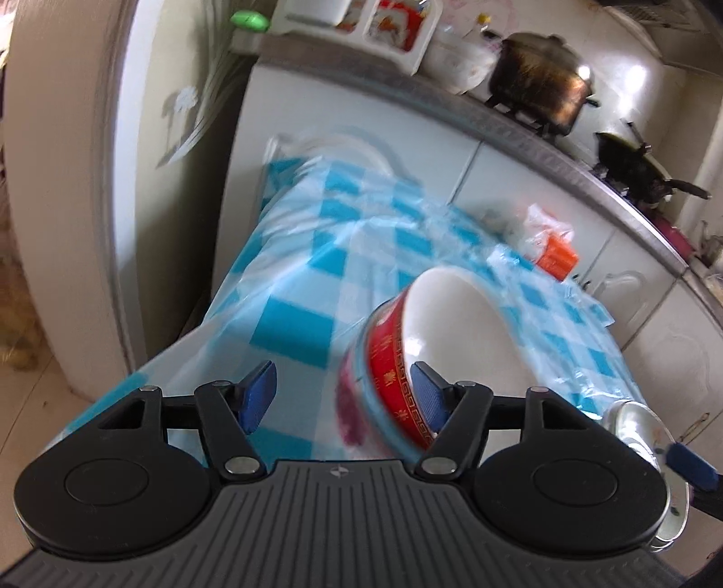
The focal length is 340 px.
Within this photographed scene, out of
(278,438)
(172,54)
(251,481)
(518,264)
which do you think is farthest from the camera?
(518,264)

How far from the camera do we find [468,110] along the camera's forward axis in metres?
0.448

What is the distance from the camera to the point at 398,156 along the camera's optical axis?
523 mm

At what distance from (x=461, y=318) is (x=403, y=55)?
420mm

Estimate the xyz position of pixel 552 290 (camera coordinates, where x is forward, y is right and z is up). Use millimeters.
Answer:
(482, 328, -2)

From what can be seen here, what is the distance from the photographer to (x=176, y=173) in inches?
18.53

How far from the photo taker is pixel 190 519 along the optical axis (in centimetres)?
4.2

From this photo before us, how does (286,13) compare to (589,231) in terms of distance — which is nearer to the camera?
(286,13)

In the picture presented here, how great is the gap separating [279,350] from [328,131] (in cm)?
40.8

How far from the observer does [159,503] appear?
4.3 cm

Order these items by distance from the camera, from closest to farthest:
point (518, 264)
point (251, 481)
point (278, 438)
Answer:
point (251, 481)
point (278, 438)
point (518, 264)

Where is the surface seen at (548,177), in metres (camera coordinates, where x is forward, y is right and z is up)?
(0.498, 0.347, 0.199)

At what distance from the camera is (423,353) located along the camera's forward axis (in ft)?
0.677

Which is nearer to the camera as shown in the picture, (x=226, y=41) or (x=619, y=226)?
(x=226, y=41)

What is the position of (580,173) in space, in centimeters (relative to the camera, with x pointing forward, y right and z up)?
(47.1, 40.8, 20.8)

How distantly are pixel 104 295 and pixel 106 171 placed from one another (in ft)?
0.569

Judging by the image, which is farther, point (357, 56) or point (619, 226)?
point (619, 226)

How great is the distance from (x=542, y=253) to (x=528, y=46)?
483 millimetres

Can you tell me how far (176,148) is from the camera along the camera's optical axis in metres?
0.434

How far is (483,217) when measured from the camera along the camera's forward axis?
1.794 feet

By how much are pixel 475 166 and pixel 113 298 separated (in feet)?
1.910

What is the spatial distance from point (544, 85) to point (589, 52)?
17.92 inches

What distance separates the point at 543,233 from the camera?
495 mm
